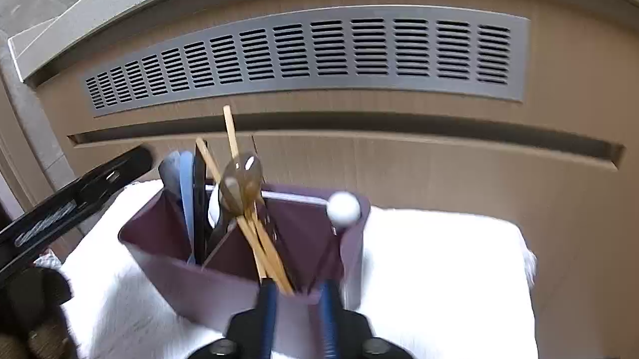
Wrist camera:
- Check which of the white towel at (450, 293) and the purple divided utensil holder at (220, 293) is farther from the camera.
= white towel
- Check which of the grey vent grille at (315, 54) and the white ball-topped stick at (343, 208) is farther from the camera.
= grey vent grille
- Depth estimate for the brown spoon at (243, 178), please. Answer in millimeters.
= 209
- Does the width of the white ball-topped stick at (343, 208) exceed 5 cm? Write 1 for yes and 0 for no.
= 0
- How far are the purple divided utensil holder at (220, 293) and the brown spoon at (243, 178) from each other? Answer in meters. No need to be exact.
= 0.08
